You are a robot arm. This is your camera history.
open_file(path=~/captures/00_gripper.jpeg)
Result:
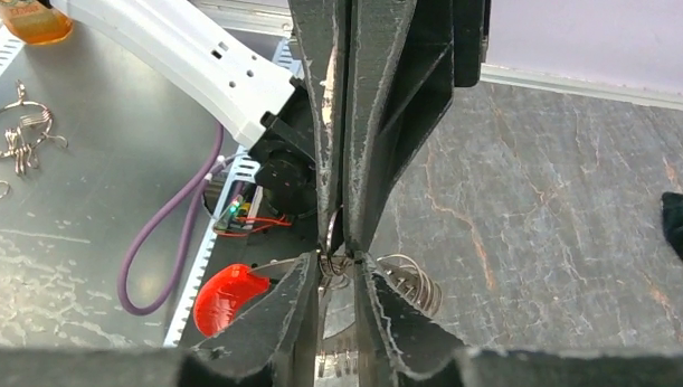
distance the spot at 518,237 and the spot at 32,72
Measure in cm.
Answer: 63.0 cm.
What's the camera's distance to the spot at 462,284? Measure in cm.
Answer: 48.0 cm.
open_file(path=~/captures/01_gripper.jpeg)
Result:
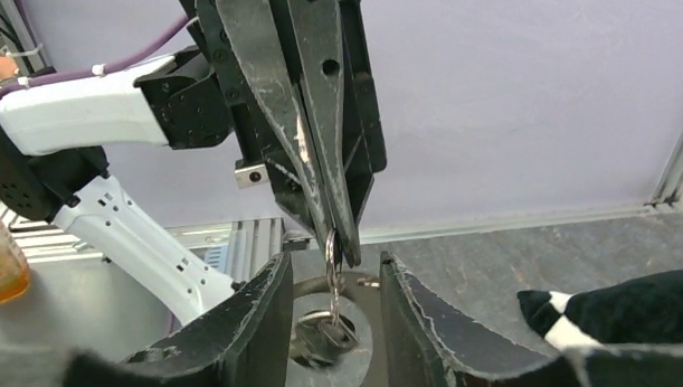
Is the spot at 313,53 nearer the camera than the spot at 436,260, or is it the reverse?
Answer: The spot at 313,53.
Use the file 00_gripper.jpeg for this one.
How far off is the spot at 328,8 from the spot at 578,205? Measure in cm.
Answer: 48.1 cm.
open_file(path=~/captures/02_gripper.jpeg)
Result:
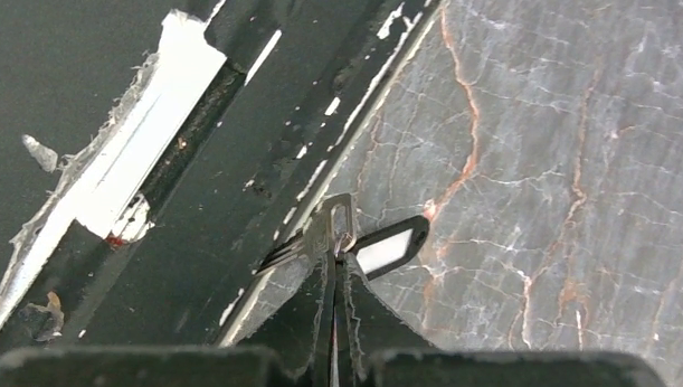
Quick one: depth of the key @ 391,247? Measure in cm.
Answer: 18.7 cm.
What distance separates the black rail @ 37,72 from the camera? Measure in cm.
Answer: 13.6 cm.
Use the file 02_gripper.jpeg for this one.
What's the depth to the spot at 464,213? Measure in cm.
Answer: 20.2 cm.
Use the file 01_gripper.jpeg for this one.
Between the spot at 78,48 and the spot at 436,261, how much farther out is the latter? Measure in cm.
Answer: 11.2 cm.
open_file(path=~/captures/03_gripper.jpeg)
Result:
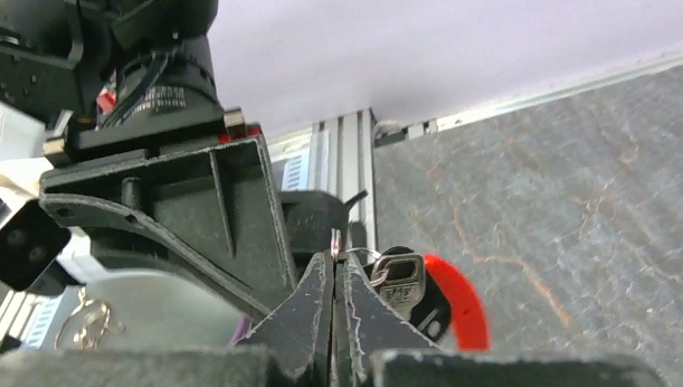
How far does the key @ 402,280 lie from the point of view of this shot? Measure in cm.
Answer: 16.2 cm.
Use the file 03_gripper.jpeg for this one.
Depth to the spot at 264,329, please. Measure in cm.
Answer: 8.7 cm.
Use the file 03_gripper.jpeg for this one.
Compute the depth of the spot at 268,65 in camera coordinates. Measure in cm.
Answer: 65.8 cm.
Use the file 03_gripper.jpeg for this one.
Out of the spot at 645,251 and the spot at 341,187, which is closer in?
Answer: The spot at 645,251.
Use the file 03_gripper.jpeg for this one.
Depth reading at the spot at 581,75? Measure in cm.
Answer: 63.3 cm.
